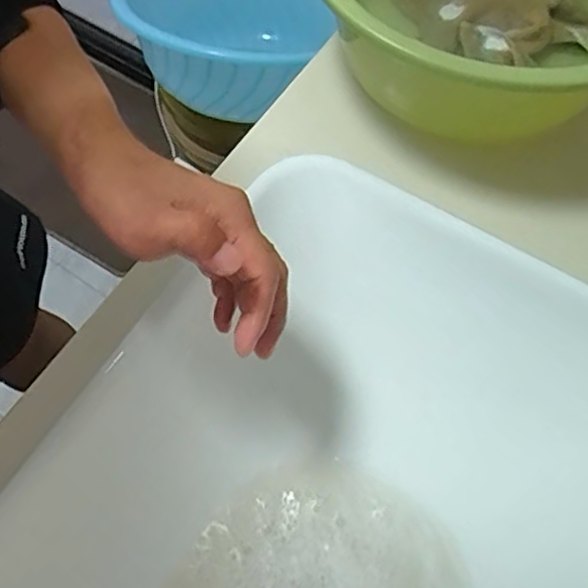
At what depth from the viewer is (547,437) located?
1.605ft

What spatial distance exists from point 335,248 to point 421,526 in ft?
0.710

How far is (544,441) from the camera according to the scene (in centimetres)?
49.0

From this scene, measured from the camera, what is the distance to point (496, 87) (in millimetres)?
446

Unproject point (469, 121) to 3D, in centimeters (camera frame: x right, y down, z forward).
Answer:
(14.4, -14.2, 52.1)

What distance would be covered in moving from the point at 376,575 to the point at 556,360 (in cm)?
19.8

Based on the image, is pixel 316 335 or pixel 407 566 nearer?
pixel 407 566

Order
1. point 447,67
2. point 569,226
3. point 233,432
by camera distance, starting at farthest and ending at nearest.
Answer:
1. point 569,226
2. point 233,432
3. point 447,67

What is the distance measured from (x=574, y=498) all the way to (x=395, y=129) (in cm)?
33.0

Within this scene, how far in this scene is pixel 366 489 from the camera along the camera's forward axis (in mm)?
504

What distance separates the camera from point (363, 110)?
59.6cm

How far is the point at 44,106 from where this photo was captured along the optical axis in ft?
1.109

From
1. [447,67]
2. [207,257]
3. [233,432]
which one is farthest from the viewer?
[233,432]

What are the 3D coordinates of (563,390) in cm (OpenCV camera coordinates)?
(19.2, 6.8, 47.6)

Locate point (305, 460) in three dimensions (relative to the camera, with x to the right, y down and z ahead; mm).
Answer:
(8, 125, 505)

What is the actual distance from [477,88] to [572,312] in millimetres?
172

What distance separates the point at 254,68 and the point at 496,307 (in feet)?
1.407

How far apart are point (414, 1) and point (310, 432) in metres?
0.432

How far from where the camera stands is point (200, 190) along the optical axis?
13.73 inches

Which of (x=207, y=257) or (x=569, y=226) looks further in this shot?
(x=569, y=226)

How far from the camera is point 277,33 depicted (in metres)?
0.976

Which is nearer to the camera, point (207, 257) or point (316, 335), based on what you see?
point (207, 257)

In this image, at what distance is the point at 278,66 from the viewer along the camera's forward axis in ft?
2.401
